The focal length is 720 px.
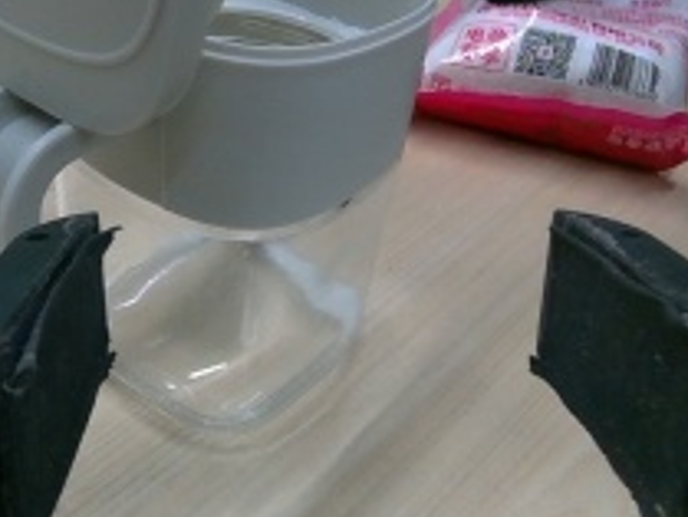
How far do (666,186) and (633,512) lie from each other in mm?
178

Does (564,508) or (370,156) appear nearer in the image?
(370,156)

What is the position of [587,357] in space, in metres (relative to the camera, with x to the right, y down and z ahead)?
(0.030, 0.012, 0.095)

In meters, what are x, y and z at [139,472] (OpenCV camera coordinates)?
(-0.049, 0.051, 0.169)

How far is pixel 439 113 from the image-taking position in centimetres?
32.5

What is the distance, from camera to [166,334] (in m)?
0.202

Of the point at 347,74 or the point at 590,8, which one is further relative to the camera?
the point at 590,8

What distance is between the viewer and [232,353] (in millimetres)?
202

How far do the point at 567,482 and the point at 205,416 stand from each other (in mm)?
93

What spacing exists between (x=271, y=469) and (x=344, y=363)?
0.136 ft

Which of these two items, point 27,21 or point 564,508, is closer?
point 27,21

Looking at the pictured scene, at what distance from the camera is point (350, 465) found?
182mm

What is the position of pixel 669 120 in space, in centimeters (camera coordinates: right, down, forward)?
(13.0, -5.6, 29.7)

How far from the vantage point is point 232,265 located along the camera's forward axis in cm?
23.1

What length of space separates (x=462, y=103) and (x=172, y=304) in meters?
0.167

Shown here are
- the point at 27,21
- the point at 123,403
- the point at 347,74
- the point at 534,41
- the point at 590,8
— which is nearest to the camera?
the point at 27,21

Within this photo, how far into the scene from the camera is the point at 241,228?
13.8 centimetres

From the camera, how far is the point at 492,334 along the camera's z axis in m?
0.229

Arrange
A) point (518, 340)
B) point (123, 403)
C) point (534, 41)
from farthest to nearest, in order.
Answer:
point (534, 41) > point (518, 340) > point (123, 403)

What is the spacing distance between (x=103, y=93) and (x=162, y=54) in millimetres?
17

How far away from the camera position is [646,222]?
29.7cm

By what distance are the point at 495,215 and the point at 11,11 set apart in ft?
0.688

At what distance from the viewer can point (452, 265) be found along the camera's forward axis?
25.3 centimetres
